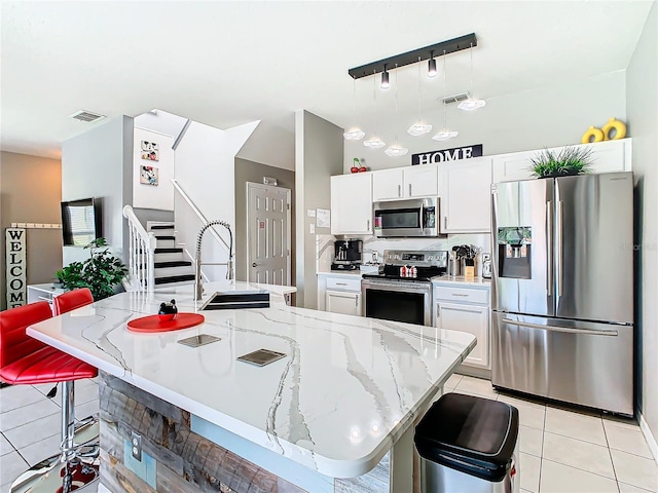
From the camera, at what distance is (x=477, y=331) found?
3.31 meters

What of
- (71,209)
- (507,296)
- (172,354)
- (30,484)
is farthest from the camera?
(71,209)

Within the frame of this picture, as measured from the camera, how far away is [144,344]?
4.56ft

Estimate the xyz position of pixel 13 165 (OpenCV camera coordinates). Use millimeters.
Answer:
(-5130, -1314, 5766)

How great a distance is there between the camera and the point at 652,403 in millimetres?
2301

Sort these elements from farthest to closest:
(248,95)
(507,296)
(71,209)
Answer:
1. (71,209)
2. (248,95)
3. (507,296)

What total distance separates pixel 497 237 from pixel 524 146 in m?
1.21

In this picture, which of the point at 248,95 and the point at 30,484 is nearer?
the point at 30,484

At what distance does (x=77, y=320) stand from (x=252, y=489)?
128 cm

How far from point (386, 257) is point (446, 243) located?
0.75 m

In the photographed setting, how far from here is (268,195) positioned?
5.59 m

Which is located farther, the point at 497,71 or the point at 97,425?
the point at 497,71

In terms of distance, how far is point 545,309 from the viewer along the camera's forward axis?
9.34ft

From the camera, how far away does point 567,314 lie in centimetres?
277

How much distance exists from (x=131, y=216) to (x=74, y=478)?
9.32 feet

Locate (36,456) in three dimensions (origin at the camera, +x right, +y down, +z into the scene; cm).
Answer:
(-186, 133, 225)

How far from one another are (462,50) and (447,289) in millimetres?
2072

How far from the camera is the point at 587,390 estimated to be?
2.72 m

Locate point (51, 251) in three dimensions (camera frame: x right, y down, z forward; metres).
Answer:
(-4.79, 0.08, 6.12)

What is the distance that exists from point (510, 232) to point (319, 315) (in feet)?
6.53

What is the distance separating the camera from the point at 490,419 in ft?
3.88

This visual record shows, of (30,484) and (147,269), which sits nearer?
(30,484)

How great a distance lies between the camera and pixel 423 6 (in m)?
2.25
